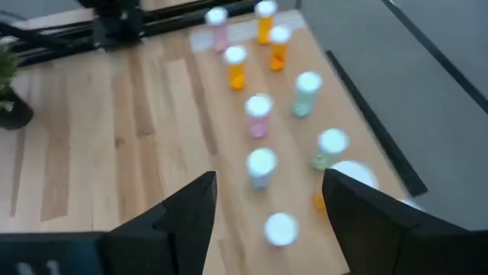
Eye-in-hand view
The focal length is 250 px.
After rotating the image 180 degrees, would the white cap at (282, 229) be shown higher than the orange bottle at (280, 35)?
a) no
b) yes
b
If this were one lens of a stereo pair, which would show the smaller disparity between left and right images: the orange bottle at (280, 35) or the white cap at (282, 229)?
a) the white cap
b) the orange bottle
b
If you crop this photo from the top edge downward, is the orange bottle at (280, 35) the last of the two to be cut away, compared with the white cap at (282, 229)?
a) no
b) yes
a
